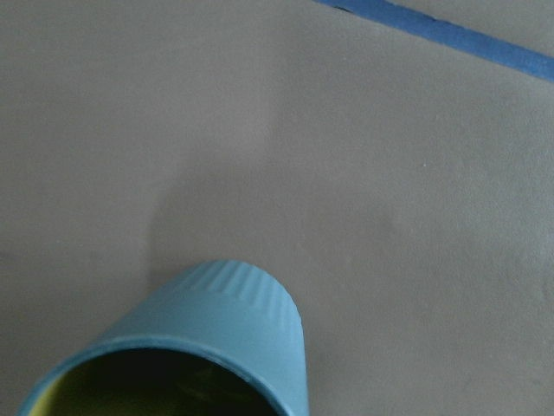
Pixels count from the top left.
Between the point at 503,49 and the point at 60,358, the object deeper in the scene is the point at 60,358.
